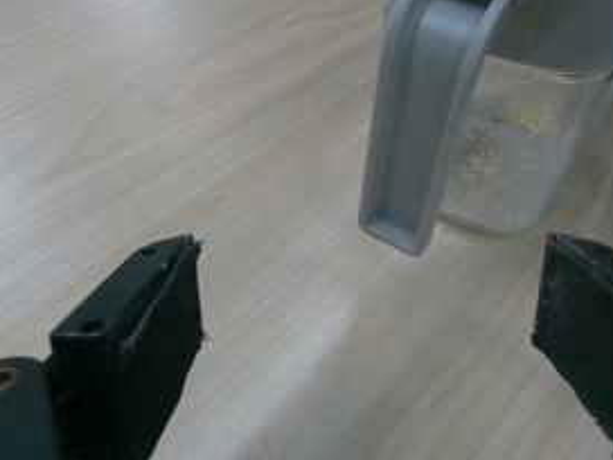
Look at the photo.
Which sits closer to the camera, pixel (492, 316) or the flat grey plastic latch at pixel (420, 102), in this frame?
The flat grey plastic latch at pixel (420, 102).
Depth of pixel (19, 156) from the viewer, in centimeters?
21.1 cm.
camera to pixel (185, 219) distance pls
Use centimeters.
18.6 cm.
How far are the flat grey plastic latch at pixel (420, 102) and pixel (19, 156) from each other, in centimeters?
17.6 cm.
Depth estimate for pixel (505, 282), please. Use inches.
6.4 in.
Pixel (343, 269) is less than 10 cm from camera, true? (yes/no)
No.
